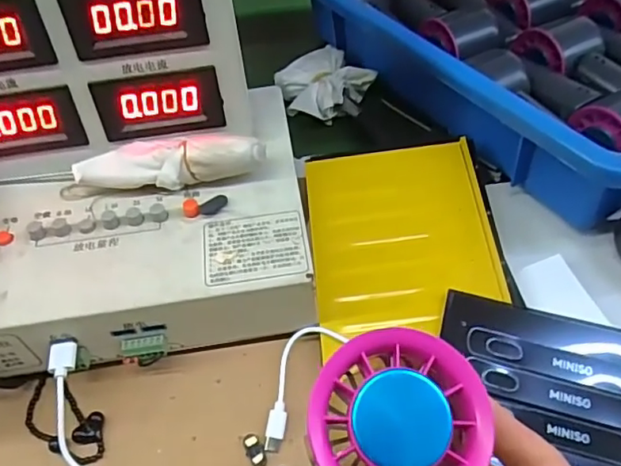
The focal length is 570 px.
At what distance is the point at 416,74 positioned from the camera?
17.59 inches

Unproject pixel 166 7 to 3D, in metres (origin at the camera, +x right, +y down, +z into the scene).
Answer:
(-0.083, -0.131, 0.329)

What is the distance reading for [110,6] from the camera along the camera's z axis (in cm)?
32.6

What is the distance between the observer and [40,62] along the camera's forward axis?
33.7 cm

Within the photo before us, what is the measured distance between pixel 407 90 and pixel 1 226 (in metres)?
0.32

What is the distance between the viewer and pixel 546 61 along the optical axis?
460mm

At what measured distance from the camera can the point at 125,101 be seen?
36.0 centimetres

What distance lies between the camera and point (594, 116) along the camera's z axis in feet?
1.31

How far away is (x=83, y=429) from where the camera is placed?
0.33 metres

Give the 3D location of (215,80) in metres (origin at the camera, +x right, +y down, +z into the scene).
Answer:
(-0.060, -0.097, 0.360)

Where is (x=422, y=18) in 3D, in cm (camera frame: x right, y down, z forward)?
(10.1, -19.4, 51.3)

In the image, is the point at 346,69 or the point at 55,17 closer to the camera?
the point at 55,17

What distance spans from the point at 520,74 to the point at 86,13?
0.30m

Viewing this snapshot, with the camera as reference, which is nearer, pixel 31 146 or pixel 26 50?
pixel 26 50

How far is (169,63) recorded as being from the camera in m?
0.35

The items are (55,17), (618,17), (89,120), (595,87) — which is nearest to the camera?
(55,17)

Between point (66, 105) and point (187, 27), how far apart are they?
0.304 feet

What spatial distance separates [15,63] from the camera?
33.7 centimetres

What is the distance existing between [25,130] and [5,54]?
0.160 feet

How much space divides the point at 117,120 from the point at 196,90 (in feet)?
0.18

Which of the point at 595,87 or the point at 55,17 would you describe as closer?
the point at 55,17

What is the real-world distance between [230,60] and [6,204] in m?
0.18

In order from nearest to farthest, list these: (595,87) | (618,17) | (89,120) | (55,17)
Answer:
(55,17)
(89,120)
(595,87)
(618,17)
